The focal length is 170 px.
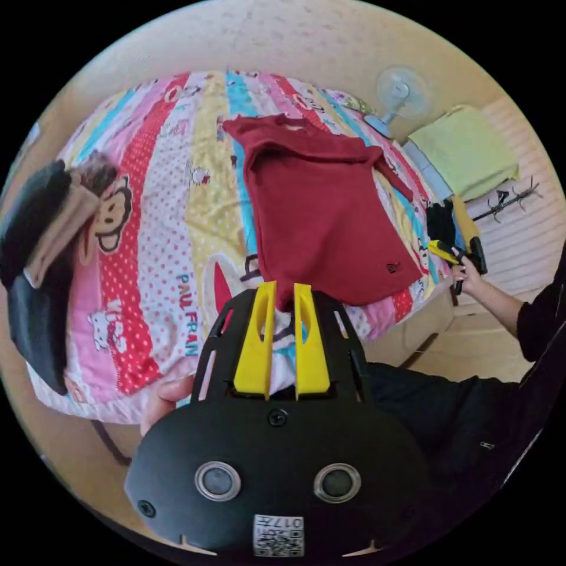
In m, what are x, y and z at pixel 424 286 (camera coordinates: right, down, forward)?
(0.502, -0.011, 0.476)

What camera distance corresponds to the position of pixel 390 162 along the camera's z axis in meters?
0.639

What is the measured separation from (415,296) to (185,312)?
63.0cm

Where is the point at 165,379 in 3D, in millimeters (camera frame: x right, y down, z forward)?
(-208, 158, 222)

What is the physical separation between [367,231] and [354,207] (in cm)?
8.3

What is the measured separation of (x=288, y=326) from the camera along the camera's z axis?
0.966 ft

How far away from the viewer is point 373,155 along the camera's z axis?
0.517 m

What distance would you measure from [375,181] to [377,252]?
1.153 ft

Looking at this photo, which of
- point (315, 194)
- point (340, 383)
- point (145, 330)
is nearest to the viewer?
point (340, 383)

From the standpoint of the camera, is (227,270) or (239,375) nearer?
(239,375)

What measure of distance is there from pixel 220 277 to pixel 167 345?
0.508 feet

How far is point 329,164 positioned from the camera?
1.489 feet

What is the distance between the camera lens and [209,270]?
0.285 meters

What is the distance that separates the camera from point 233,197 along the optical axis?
1.069 feet

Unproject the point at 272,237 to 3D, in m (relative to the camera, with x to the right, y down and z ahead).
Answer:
(-0.026, -0.104, 0.324)

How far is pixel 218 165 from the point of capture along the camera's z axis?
326mm

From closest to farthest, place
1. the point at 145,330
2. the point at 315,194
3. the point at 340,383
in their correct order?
1. the point at 340,383
2. the point at 145,330
3. the point at 315,194

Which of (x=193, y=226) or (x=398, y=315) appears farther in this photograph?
(x=398, y=315)

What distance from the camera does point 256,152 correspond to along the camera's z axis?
0.333 metres

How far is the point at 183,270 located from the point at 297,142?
1.652ft

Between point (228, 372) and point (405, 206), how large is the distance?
2.845 ft

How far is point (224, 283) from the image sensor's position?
0.947ft

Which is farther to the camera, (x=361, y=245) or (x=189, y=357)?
(x=361, y=245)
